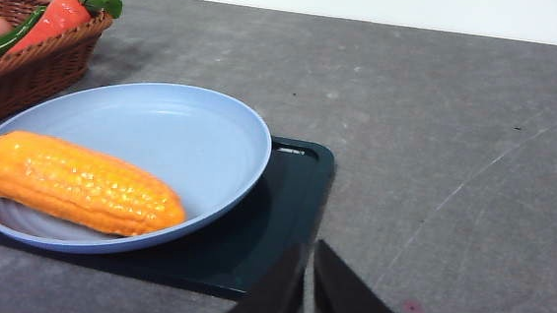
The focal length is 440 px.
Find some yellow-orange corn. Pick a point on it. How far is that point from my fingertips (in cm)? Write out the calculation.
Where the fingertips would meet: pixel (310, 253), depth ≈ 12.3 cm
Yellow-orange corn: pixel (81, 183), depth ≈ 25.7 cm
Ahead = object depth - fingertip depth = 25.7 - 12.3 = 13.4 cm
Right of the fingertips ≈ -13.0 cm
Down from the fingertips ≈ -0.9 cm
Distance = sqrt(ahead^2 + right^2 + down^2) = sqrt(13.4^2 + (-13.0)^2 + (-0.9)^2) = 18.7 cm
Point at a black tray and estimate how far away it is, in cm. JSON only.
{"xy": [269, 238], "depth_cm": 28.4}
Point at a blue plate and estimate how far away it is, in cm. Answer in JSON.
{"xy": [180, 124], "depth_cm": 38.6}
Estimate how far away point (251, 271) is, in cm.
26.1
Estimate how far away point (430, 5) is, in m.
0.664
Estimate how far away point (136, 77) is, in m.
0.477
